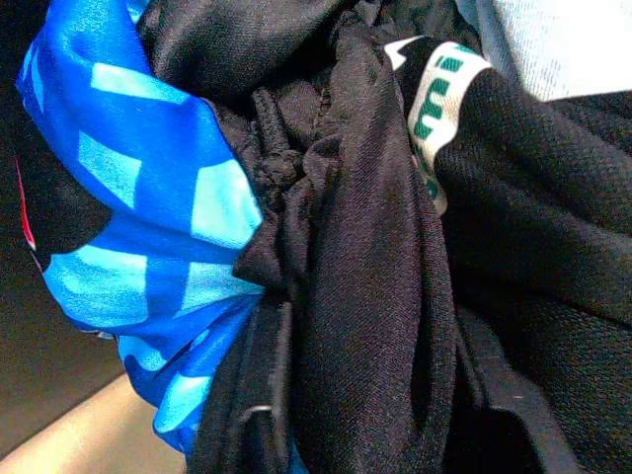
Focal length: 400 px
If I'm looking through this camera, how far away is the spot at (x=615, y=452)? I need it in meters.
About 0.069 metres.
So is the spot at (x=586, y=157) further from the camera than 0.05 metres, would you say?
Yes.
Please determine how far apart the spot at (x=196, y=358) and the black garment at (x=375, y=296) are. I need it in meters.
About 0.054 metres.
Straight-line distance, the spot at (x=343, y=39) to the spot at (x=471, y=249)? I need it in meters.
About 0.062 metres.
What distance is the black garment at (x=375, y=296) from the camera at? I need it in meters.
About 0.072 metres.
